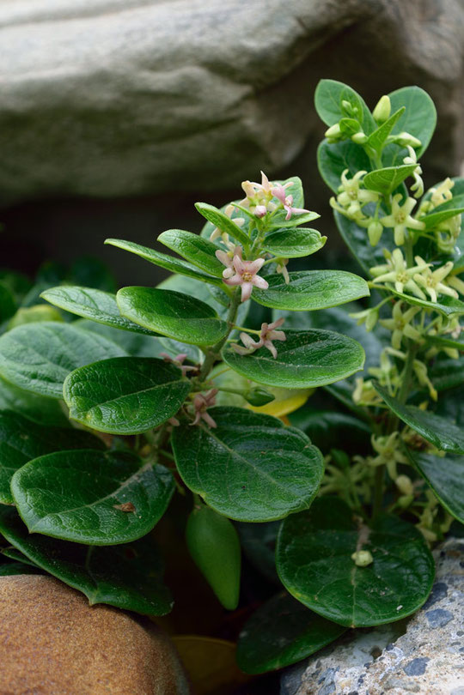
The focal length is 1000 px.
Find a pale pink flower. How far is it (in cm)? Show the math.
Pixel: (247, 276)
Edge pixels: (237, 254), (249, 298)
Span in the image = √((249 - 237)² + (298 - 254)²) = 46 px
Real span ≈ 1.7 cm
Depth = focal length × real span / span in the image = 1000 × 1.7 / 46 = 37.0 cm
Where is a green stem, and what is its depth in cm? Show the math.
Pixel: (222, 341)
Edge pixels: (200, 381), (240, 289)
Span in the image = √((240 - 200)² + (381 - 289)²) = 100 px
Real span ≈ 4.0 cm
Depth = focal length × real span / span in the image = 1000 × 4.0 / 100 = 40.0 cm
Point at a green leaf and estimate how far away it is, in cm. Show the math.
Pixel: (92, 495)
Edge pixels: (11, 492), (169, 497)
Span in the image = √((169 - 11)² + (497 - 492)²) = 158 px
Real span ≈ 6.2 cm
Depth = focal length × real span / span in the image = 1000 × 6.2 / 158 = 39.2 cm
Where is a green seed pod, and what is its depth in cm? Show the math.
Pixel: (216, 552)
Edge pixels: (201, 505), (234, 609)
Span in the image = √((234 - 201)² + (609 - 505)²) = 109 px
Real span ≈ 4.4 cm
Depth = focal length × real span / span in the image = 1000 × 4.4 / 109 = 40.4 cm
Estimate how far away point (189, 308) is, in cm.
39.4
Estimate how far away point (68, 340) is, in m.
0.45
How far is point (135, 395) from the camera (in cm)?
39.3
